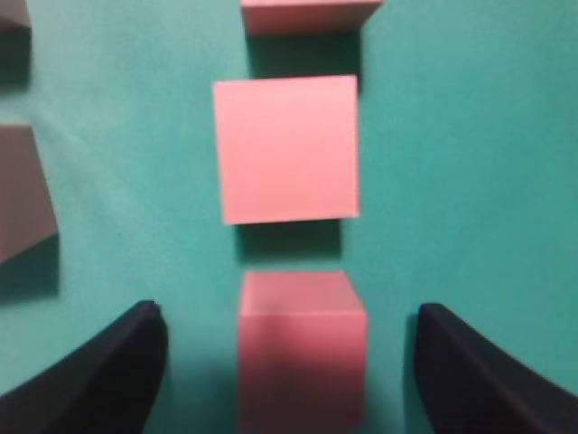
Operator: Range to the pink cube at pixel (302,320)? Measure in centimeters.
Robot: About 10.2 centimeters.
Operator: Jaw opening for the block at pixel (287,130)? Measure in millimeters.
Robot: About 30 millimeters.
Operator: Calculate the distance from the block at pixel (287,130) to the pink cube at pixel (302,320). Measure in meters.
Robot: About 0.043 meters.
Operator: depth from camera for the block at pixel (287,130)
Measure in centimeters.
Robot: About 9.5 centimeters.
